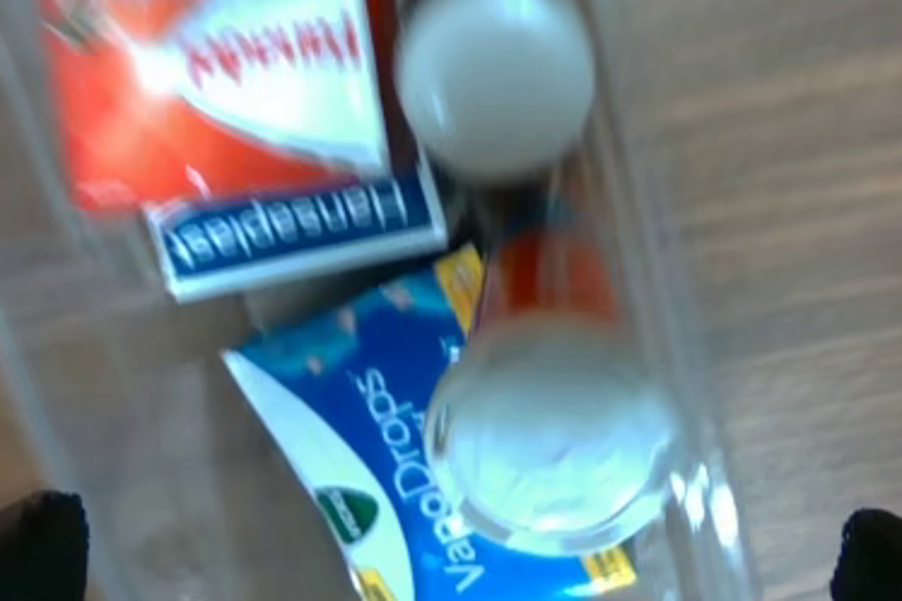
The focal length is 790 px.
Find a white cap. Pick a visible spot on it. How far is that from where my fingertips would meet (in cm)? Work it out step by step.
Where the fingertips would meet: pixel (452, 538), depth ≈ 9.5 cm
White cap: pixel (495, 56), depth ≈ 14.4 cm
Forward = object depth − fingertip depth = 14.4 − 9.5 = 4.9 cm
Right of the fingertips ≈ 0.7 cm
Down from the fingertips ≈ -7.1 cm
Total distance = √(forward² + right² + down²) = √(4.9² + 0.7² + (-7.1)²) = 8.7 cm
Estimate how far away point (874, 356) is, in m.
0.23
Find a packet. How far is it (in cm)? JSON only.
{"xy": [336, 377], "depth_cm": 21.3}
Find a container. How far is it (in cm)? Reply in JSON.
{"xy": [218, 568], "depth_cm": 27.6}
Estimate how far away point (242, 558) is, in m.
0.27
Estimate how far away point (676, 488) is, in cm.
25.0
